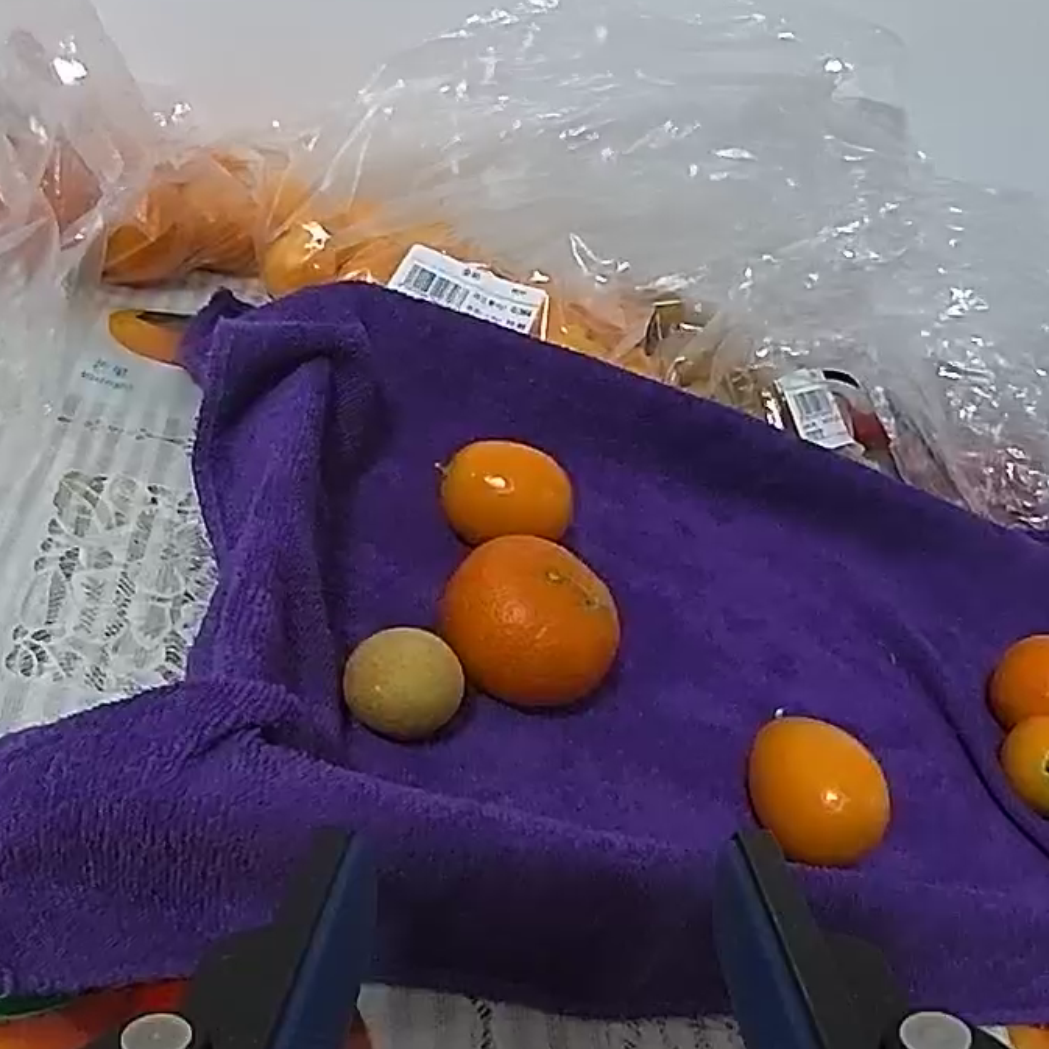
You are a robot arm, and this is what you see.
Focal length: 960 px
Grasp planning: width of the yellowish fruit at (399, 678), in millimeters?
Probably around 25 mm.
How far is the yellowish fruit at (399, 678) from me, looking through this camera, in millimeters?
It's roughly 194 mm from the lens.
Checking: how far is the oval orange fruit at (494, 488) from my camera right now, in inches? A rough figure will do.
Close to 10 in.
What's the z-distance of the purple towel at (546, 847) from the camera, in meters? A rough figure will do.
Depth: 0.16 m.
